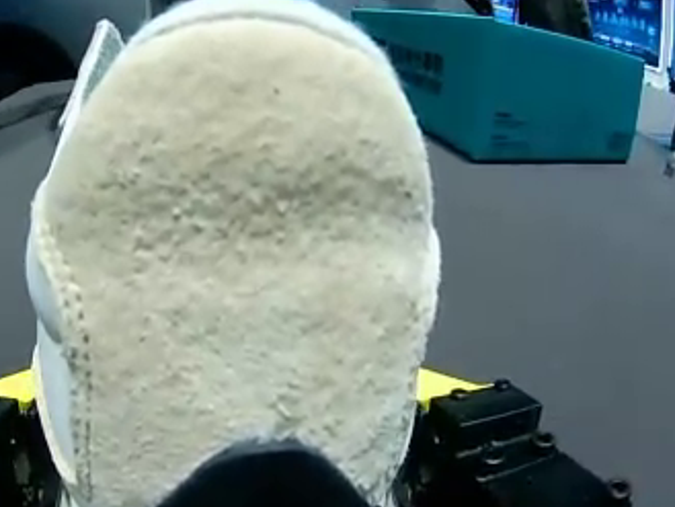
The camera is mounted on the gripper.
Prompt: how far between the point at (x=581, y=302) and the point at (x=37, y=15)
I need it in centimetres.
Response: 269.2 centimetres

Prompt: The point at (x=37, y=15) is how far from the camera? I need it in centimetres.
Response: 173.5 centimetres

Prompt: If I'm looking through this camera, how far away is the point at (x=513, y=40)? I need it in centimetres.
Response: 35.8 centimetres

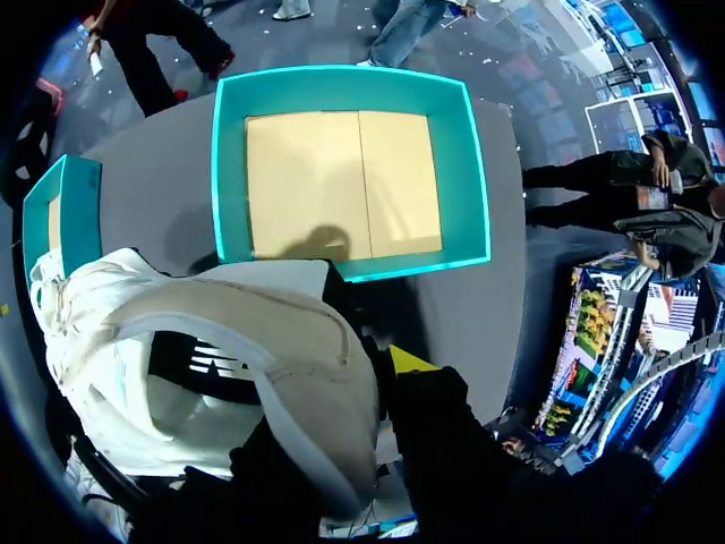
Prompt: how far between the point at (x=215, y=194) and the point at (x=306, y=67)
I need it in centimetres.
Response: 20.5 centimetres

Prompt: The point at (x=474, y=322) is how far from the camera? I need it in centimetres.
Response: 51.2 centimetres

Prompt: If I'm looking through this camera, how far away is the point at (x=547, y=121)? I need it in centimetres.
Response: 145.3 centimetres

